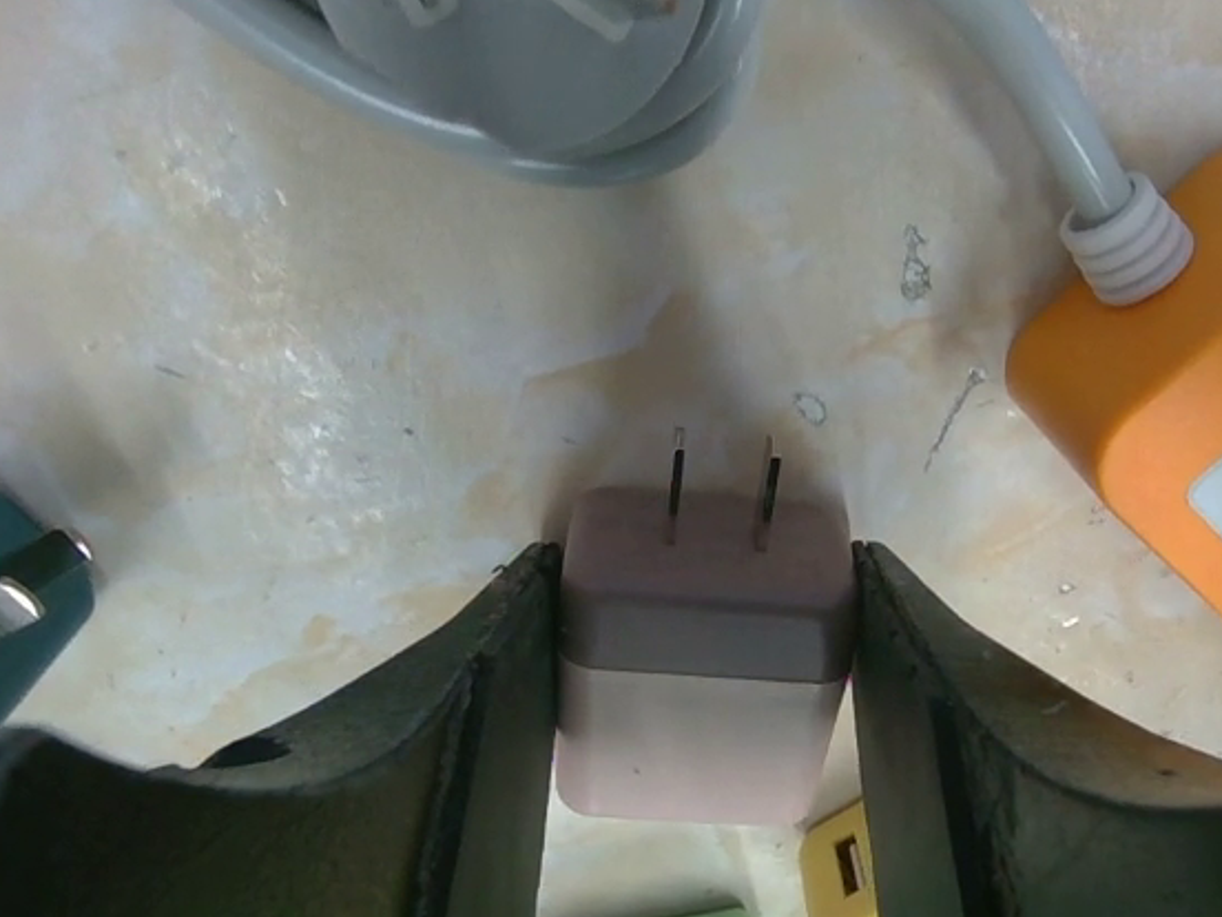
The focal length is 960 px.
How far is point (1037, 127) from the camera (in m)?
0.11
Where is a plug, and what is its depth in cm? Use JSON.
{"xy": [709, 577], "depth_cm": 12.8}
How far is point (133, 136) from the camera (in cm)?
11.9
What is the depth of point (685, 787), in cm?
13.9
